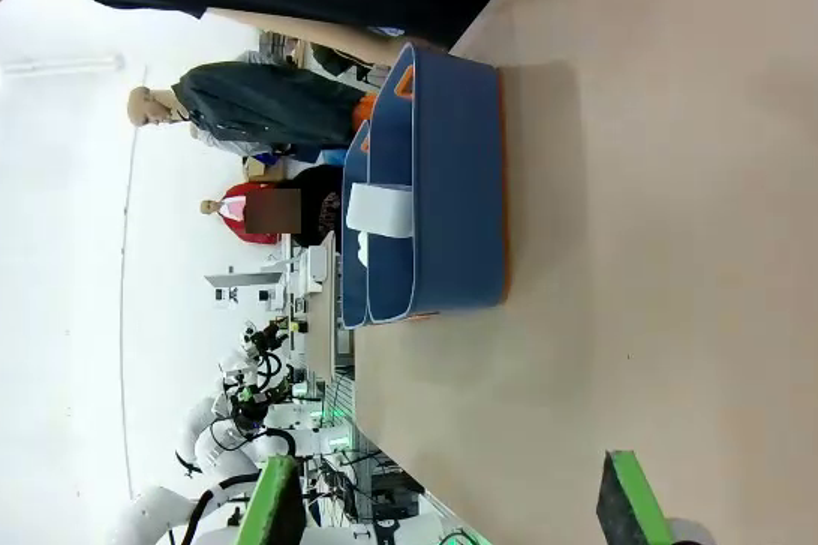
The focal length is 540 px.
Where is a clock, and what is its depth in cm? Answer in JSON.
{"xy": [378, 208], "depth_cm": 55.7}
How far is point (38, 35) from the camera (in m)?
3.833
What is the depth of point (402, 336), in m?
0.891
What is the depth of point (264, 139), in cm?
210.6
